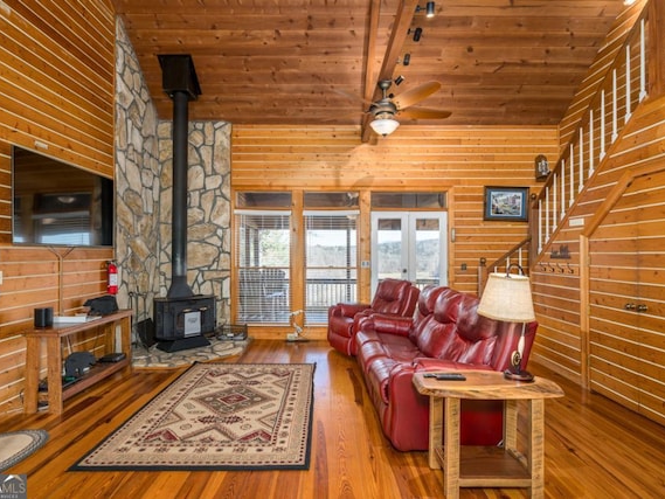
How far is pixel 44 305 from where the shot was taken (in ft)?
11.0

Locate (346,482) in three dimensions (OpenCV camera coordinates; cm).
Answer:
(8, 138, 216)

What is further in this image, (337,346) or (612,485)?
(337,346)

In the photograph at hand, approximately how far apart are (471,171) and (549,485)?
457 cm

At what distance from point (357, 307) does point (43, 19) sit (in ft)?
14.8

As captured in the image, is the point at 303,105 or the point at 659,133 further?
the point at 303,105

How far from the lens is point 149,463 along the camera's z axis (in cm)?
229

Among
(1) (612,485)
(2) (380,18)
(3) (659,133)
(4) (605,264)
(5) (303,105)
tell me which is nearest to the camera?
(1) (612,485)

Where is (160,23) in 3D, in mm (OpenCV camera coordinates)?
(-2131, -2794, 4473)

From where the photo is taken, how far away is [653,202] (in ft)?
9.84

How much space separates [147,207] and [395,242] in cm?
378

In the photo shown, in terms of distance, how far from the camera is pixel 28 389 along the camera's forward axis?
3.00 metres

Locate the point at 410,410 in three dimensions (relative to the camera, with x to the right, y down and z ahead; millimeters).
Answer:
(516, 1067, 2422)

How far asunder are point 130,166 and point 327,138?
2866mm

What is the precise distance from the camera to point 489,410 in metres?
2.46

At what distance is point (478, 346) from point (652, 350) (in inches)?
62.6

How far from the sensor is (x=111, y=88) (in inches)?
172

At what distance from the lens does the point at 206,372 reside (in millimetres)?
4010

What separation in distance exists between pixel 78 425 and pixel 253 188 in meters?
3.81

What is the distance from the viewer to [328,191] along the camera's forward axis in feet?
19.0

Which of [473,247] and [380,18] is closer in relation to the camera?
[380,18]

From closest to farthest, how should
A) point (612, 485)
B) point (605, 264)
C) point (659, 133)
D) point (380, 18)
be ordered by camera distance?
1. point (612, 485)
2. point (659, 133)
3. point (605, 264)
4. point (380, 18)

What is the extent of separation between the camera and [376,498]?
2.02 metres
